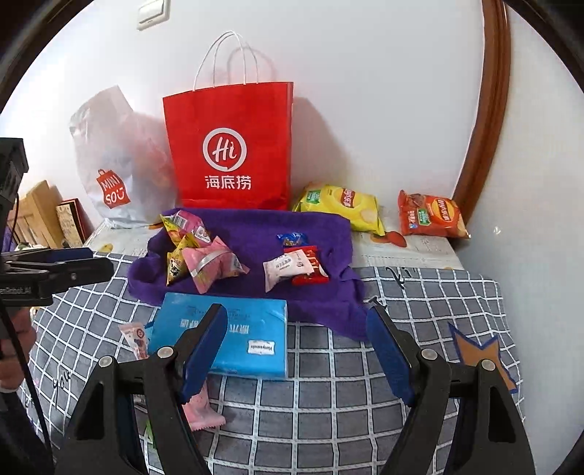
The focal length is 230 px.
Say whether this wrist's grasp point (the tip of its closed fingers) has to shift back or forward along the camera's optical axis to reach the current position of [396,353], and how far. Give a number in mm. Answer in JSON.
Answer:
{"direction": "back", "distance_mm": 55}

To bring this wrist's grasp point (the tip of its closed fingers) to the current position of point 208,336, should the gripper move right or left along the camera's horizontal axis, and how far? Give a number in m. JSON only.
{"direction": "left", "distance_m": 0.039}

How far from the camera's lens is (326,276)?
0.338 meters

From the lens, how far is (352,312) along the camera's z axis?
26.9 centimetres

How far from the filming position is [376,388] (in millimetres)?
217

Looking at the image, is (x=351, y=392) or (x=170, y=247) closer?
(x=351, y=392)

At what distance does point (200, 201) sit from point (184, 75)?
29.3cm

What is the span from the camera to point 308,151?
463 mm

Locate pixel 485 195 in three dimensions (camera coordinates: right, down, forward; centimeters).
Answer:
(48.4, -13.7, 41.1)

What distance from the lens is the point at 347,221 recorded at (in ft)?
1.316

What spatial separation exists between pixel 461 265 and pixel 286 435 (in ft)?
1.483

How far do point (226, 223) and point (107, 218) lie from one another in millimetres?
329

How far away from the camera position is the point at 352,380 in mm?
229

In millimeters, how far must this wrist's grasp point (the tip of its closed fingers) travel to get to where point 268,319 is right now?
110

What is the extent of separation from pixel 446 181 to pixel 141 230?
76.8 cm

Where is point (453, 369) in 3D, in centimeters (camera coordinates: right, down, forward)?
(6.0, 4.6, 6.1)

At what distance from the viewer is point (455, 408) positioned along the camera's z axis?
17.5 centimetres

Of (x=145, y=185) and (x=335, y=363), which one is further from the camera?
(x=145, y=185)

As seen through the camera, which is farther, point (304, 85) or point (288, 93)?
point (304, 85)

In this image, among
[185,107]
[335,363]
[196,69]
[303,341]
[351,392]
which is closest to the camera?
[351,392]

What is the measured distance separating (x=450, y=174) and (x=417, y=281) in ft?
1.142

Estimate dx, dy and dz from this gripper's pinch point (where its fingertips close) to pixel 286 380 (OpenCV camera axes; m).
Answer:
(-0.012, 0.115, 0.099)

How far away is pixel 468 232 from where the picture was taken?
488 mm

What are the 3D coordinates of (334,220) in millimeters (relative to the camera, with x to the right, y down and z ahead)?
(69, -51, 405)

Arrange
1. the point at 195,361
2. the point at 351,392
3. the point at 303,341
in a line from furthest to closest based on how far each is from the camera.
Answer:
1. the point at 303,341
2. the point at 351,392
3. the point at 195,361

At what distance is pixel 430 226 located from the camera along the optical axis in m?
0.439

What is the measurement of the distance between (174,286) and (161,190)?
0.223m
